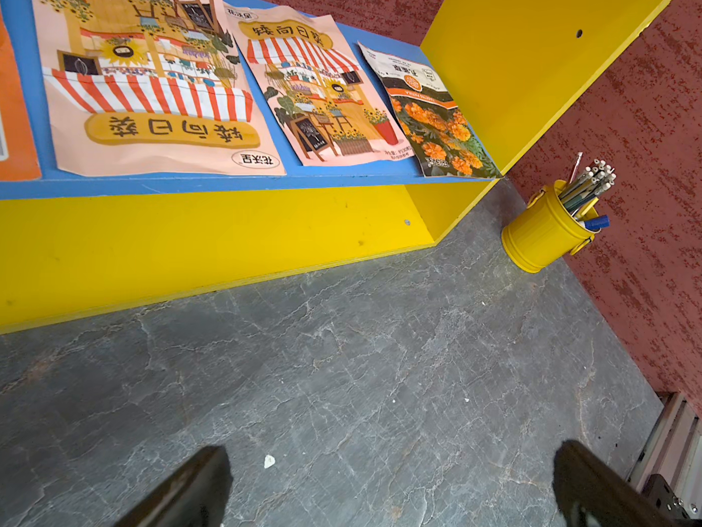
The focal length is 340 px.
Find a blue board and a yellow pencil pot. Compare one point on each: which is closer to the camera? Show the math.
Blue board: pixel (59, 184), depth: about 16.0 cm
Yellow pencil pot: pixel (543, 234), depth: about 52.0 cm
Comparison: 16.0 < 52.0
Answer: blue board
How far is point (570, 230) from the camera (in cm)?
49.4
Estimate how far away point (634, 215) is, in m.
0.609
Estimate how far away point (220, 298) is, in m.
0.311
